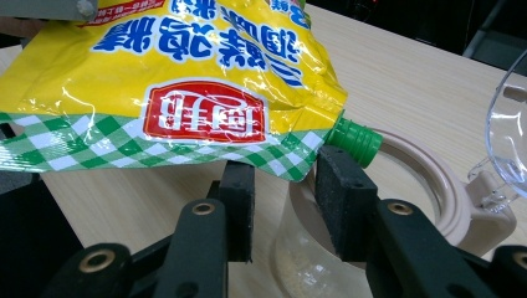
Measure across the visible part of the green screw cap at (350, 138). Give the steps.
Real size ≈ 1.9 cm
Opposite edges: (333, 128), (375, 153)
Apparent size = √((375 − 333)² + (153 − 128)²) = 49 px
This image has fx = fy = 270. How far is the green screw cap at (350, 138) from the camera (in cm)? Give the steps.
Distance = focal length × real size ÷ apparent size = 270 × 1.9 ÷ 49 = 10.5 cm
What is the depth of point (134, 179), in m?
0.234
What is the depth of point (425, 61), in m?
0.448
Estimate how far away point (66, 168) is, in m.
0.081
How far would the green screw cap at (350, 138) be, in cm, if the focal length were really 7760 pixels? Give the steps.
Distance = focal length × real size ÷ apparent size = 7760 × 1.9 ÷ 49 = 300.9 cm
